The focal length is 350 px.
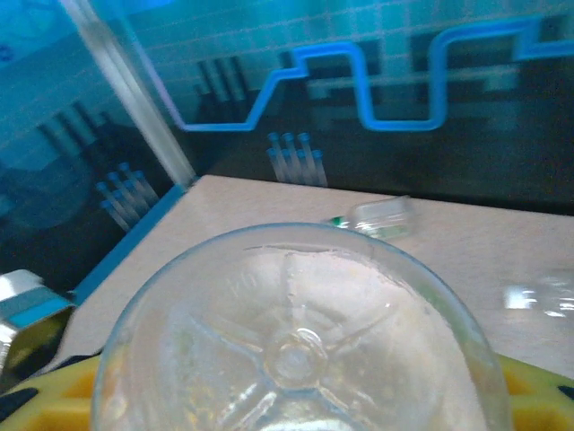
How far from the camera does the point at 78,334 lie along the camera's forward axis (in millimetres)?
666

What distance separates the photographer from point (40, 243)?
0.71m

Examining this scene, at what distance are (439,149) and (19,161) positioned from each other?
76.8 cm

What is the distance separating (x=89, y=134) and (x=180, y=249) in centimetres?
32.4

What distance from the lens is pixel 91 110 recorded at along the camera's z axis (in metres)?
0.76

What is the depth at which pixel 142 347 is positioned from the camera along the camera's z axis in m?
0.07

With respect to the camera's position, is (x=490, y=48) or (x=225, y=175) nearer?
(x=490, y=48)

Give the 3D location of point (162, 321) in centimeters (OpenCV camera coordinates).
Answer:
(-2.5, 2.0, 6.9)

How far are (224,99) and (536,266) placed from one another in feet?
2.05

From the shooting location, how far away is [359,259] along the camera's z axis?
0.08 m

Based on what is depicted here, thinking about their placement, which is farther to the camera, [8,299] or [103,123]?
[103,123]

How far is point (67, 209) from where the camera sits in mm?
747

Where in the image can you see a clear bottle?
[296,351]

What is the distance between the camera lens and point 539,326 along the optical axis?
17.30 inches

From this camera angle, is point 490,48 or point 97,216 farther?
point 97,216

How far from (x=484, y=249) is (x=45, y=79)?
2.808 feet

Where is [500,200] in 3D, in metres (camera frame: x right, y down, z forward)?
(0.359, -0.031, 0.591)

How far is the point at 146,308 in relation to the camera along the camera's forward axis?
0.07 meters
